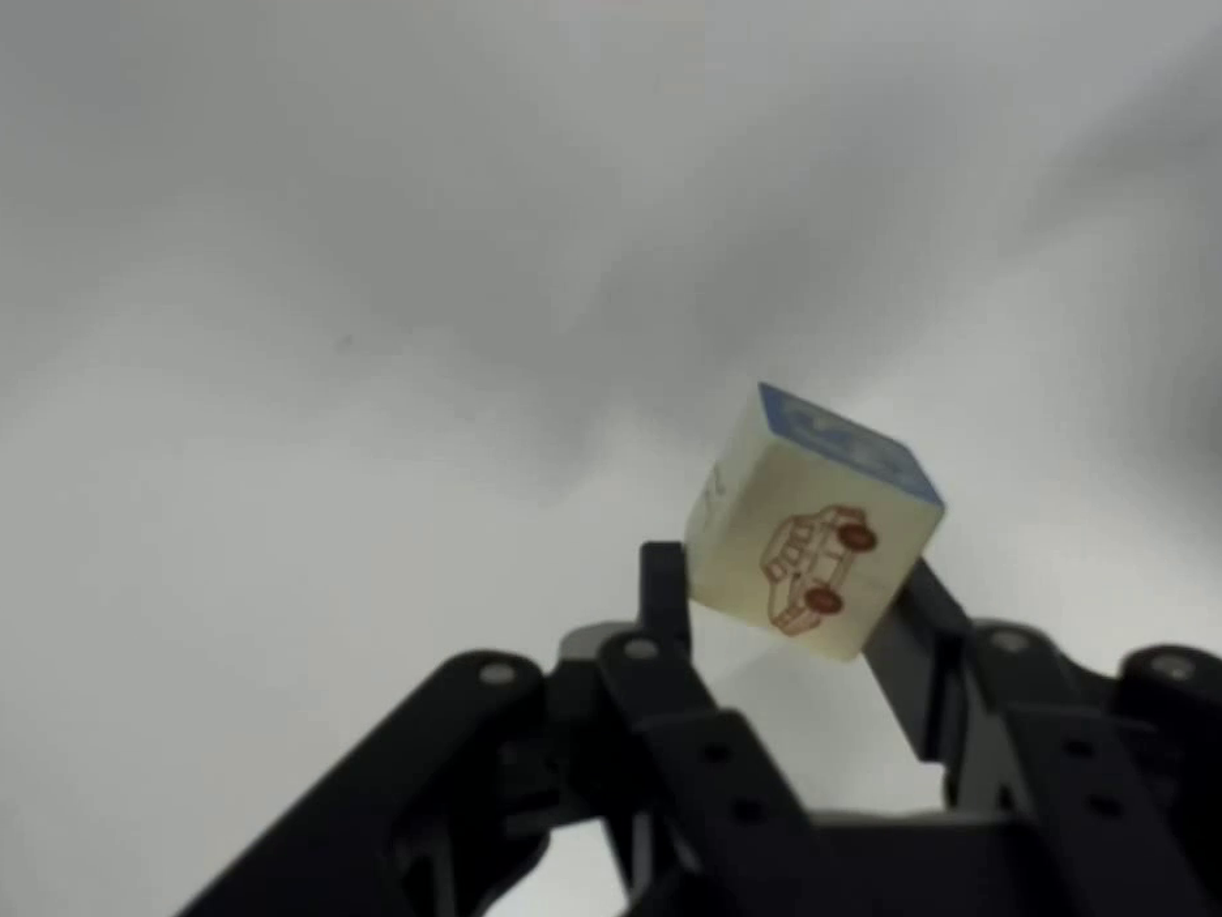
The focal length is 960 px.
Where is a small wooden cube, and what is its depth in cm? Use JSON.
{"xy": [817, 511], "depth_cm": 14.8}
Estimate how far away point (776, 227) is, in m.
0.178
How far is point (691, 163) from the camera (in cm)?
17.5
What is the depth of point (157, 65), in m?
0.181
